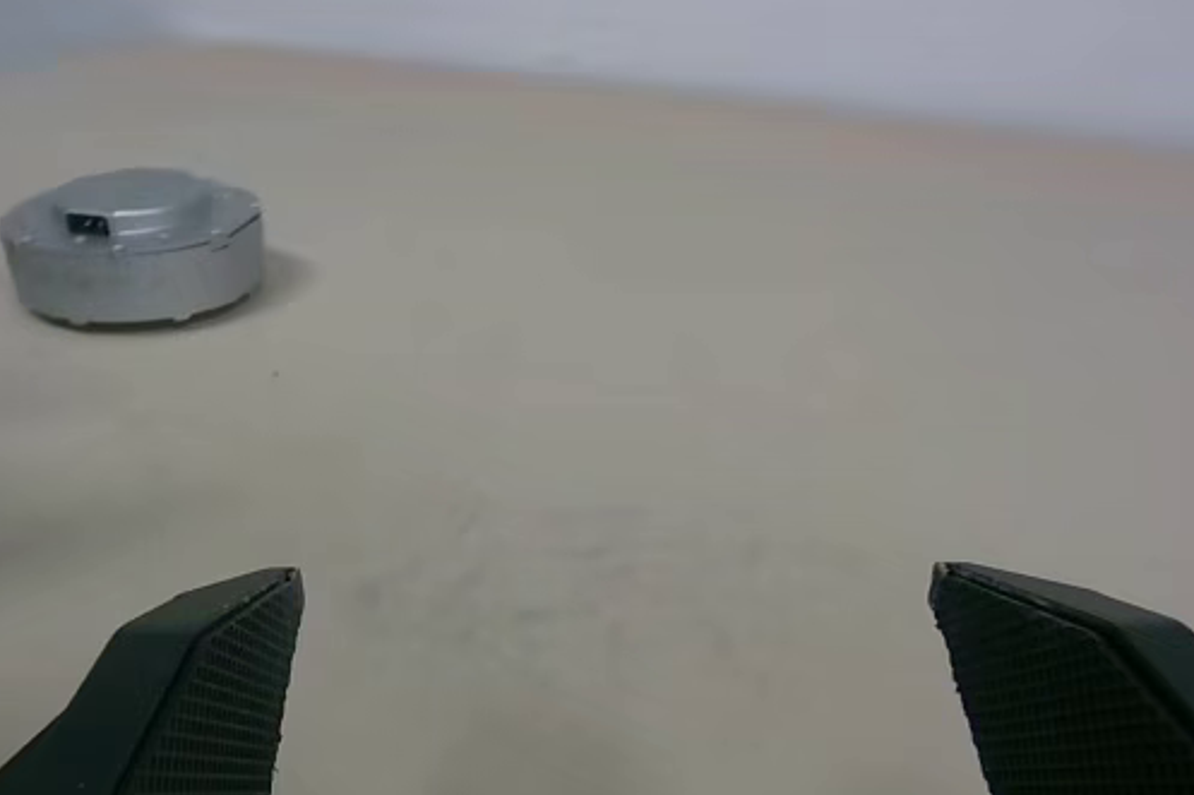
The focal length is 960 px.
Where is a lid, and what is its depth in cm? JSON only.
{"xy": [133, 210], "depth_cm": 33.8}
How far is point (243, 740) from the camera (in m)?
0.086
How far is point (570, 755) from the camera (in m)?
0.177
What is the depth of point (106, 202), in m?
0.342
